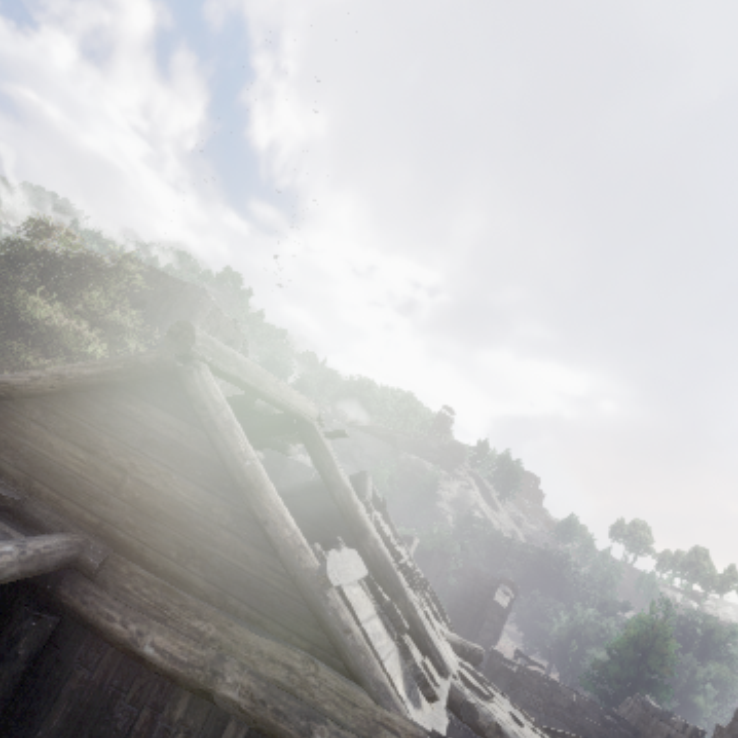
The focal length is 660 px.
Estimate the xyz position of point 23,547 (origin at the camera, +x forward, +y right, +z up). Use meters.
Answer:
(6.76, -3.62, -1.87)

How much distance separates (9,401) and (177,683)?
168 inches

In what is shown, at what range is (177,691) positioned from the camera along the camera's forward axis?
7.18 meters

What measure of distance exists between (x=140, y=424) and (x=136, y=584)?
1.91m

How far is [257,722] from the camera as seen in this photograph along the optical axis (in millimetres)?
6929

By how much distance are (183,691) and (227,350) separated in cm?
413

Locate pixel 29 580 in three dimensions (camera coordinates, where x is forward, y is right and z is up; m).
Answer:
(7.68, -4.04, -2.51)

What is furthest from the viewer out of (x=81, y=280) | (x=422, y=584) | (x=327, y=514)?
(x=81, y=280)

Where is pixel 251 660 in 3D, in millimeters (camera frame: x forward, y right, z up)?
(7221, -1301, -3189)

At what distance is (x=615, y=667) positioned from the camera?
35565 mm

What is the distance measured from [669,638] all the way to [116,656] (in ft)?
116

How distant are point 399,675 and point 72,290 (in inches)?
823

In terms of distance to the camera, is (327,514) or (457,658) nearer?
(457,658)

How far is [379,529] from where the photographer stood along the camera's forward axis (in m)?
14.1

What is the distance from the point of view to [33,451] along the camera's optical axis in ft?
27.4

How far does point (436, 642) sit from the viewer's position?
11498mm

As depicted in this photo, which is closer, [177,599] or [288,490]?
[177,599]

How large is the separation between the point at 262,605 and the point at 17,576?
8.53 ft

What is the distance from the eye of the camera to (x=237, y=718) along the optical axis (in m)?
7.02

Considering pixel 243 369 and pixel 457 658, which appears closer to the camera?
pixel 243 369

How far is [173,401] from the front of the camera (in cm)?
820

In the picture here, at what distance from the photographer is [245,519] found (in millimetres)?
7743

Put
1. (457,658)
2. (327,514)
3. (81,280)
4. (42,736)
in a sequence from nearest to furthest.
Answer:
(42,736) < (457,658) < (327,514) < (81,280)
